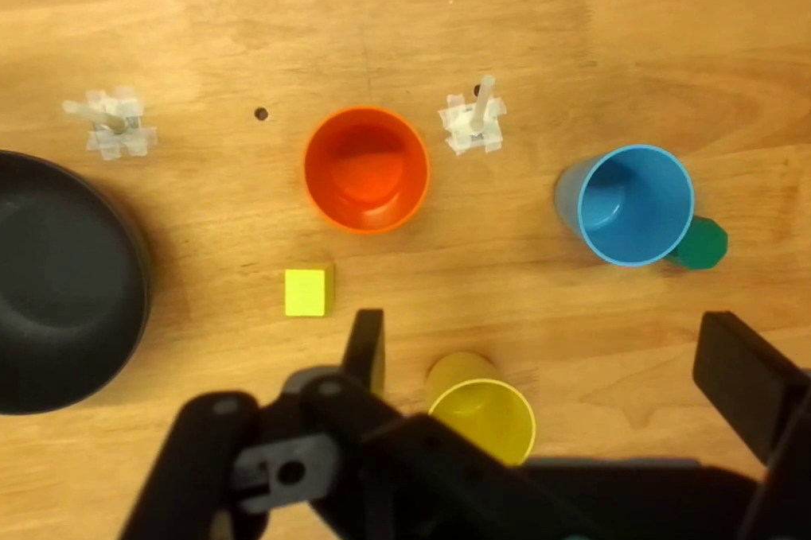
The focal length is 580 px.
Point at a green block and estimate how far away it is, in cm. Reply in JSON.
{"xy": [701, 245], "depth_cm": 43.3}
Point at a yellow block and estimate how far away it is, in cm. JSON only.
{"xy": [306, 293], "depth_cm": 42.1}
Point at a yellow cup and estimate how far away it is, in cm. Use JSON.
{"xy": [485, 417], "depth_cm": 46.1}
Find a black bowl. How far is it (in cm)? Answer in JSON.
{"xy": [37, 275], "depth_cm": 42.4}
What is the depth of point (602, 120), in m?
0.445
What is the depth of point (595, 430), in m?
0.499
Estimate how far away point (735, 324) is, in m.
0.145
